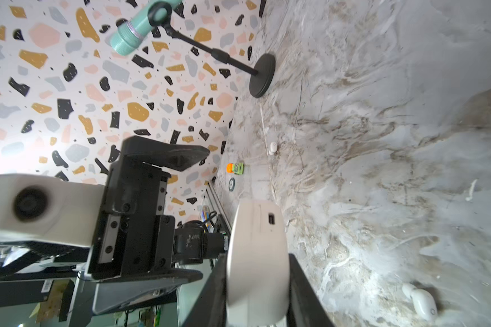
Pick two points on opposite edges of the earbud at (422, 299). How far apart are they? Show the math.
Real span ~ 1.7 cm
Endpoints: (413, 305), (430, 294)
Span in the image = sqrt((430 - 413)**2 + (305 - 294)**2) = 20 px
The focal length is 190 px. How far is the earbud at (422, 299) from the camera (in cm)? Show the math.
Distance = focal length * real span / span in the image = 190 * 1.7 / 20 = 16.1 cm
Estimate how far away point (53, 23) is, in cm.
50.4
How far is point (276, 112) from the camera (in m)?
0.449
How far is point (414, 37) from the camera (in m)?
0.222
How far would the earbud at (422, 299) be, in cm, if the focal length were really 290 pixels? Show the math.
Distance = focal length * real span / span in the image = 290 * 1.7 / 20 = 24.6 cm
